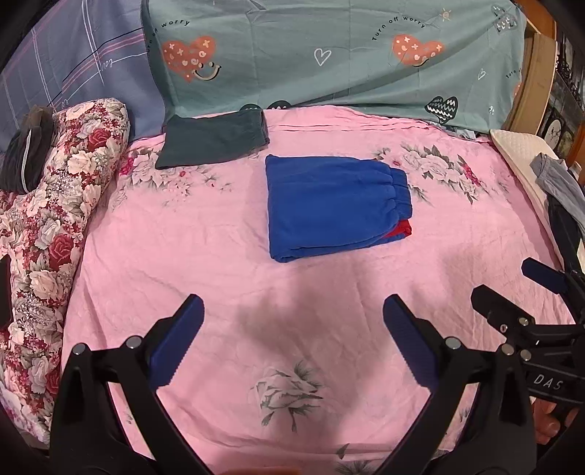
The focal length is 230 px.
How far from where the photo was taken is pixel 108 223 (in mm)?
343

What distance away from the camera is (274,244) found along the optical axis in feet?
0.965

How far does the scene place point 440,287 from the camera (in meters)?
0.274

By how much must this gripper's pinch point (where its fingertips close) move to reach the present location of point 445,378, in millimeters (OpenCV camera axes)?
(49, 12, -83)

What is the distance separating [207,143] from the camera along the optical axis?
0.442m

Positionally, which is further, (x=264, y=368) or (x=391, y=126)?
(x=391, y=126)

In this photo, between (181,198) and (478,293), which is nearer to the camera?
(478,293)

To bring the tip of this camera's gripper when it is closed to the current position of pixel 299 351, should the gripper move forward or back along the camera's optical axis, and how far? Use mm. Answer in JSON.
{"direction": "forward", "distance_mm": 103}

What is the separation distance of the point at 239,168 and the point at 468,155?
0.653 meters

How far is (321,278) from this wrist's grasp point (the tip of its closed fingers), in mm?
168

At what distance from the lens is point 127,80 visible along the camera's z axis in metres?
0.372

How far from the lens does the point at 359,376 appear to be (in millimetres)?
209

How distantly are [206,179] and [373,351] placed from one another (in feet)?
1.321

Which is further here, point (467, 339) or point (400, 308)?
point (467, 339)

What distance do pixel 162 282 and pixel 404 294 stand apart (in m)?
0.343

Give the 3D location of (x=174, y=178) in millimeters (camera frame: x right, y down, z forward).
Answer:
(-245, -113, 412)

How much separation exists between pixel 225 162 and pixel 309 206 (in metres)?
0.233

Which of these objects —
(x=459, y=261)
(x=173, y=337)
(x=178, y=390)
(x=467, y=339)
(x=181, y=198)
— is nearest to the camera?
(x=173, y=337)

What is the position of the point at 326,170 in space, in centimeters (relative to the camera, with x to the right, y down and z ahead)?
(5.3, -9.7, 33.8)

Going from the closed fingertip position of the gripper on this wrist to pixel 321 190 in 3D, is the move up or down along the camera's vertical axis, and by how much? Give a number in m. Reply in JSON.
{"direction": "up", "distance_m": 0.096}

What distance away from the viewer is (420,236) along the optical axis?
1.084 feet

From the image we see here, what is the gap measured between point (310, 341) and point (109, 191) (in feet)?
1.765

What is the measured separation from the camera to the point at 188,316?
9.2 centimetres

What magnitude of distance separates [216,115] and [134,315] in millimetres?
490

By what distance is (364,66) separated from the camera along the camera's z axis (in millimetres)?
436

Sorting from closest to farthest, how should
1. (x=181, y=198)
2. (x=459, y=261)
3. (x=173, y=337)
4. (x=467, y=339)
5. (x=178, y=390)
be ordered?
(x=173, y=337)
(x=178, y=390)
(x=467, y=339)
(x=459, y=261)
(x=181, y=198)

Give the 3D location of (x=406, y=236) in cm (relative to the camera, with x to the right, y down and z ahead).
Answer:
(17.9, 0.6, 32.4)
